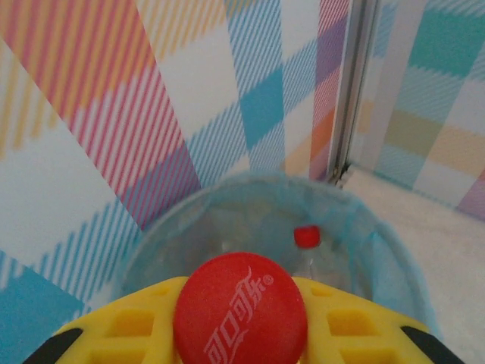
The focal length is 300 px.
- width of the red cap near (307, 235) less than 2 centimetres? Write 1 for yes and 0 for no.
= 0
- how far and which way, in camera directions (left/right, up/down, forward/back), is the red cap near (307, 235) from the bottle near (317, 265)? In cm, please.
= 1.6 to the left; 4.0 up; 1.6 back
